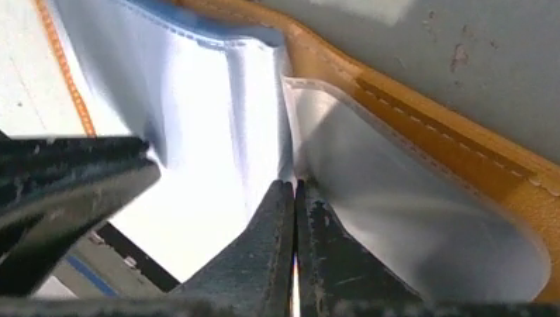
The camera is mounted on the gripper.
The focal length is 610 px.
camera to the spot at (x=9, y=75) longer than camera to the spot at (x=235, y=9)? Format: JSON
Answer: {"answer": true}
From where this photo was taken, how far away is the spot at (x=151, y=13), in mm? Format: JSON
Answer: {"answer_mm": 129}
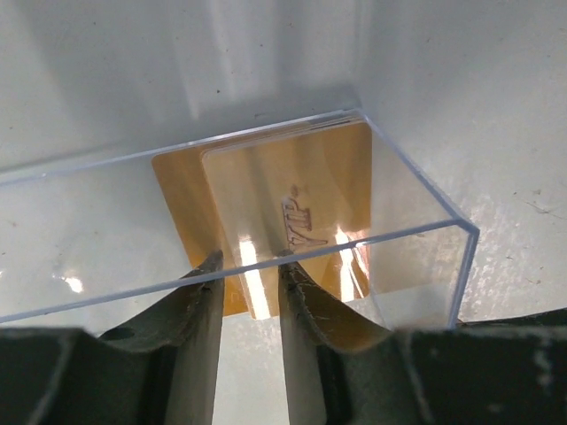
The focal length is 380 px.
camera to the spot at (x=102, y=98) longer than camera to the spot at (x=509, y=117)? Format: JSON
Answer: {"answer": false}
From where this photo was taken, how far away is the spot at (x=465, y=192), in mm? Format: JSON
Answer: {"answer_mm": 158}
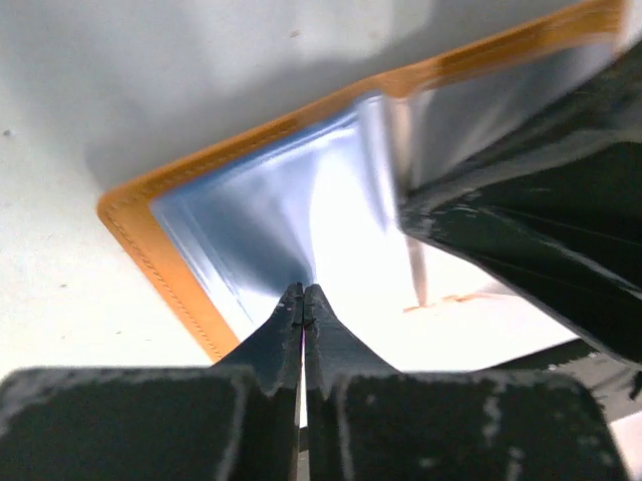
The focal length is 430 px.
camera to the spot at (x=334, y=44) longer than camera to the spot at (x=280, y=381)? Format: JSON
Answer: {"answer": true}
From where this photo was taken, how far away is the spot at (x=526, y=292), in mm? Format: JSON
Answer: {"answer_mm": 125}
